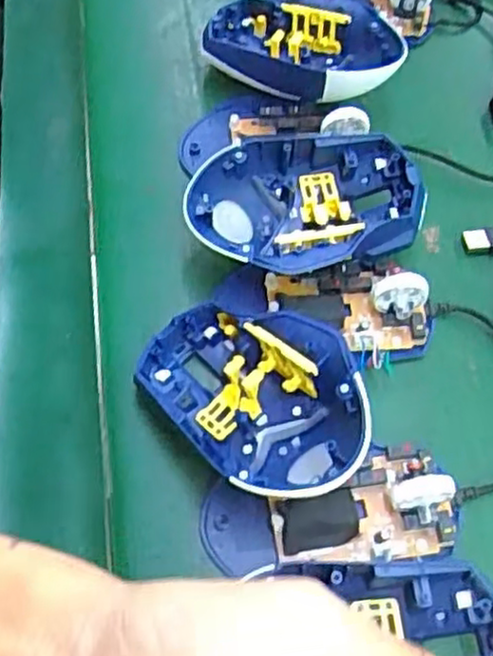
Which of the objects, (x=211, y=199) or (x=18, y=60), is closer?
(x=211, y=199)

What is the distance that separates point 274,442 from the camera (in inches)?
12.77

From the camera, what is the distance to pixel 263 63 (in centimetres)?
40.1

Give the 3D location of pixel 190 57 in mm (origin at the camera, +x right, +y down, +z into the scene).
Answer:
(-36, -172, 449)

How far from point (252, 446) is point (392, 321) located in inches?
3.79

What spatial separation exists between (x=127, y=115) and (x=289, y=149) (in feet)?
0.377

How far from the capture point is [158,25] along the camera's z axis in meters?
0.458

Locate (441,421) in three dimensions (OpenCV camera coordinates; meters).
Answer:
(0.094, 0.045, 0.351)

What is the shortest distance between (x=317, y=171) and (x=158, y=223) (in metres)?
0.092

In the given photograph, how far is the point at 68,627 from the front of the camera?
0.204m

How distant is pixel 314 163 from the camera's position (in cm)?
37.7

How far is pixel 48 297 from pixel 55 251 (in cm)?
2.7

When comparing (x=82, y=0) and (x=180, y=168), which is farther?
(x=82, y=0)

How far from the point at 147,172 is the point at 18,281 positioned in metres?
0.097

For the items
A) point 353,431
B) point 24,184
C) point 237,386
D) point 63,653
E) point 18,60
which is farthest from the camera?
point 18,60

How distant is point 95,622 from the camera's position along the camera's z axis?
20.2 cm

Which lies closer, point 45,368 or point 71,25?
point 45,368

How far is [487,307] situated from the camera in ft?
1.213

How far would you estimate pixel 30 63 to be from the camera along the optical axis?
432 mm

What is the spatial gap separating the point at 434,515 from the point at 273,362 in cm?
9.5

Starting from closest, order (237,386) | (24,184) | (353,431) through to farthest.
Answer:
(353,431) → (237,386) → (24,184)

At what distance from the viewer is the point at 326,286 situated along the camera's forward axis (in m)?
0.365

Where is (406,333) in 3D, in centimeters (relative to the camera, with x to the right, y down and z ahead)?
(8.0, 0.3, 36.1)
